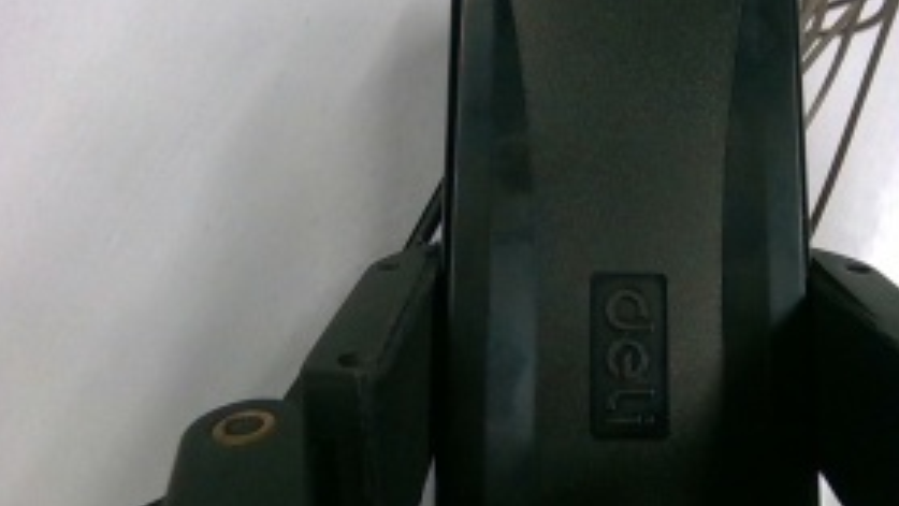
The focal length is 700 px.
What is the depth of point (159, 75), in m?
0.133
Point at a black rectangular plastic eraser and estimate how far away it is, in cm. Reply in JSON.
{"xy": [626, 472], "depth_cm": 8.0}
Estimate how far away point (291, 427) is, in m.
0.064
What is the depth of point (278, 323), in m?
0.127
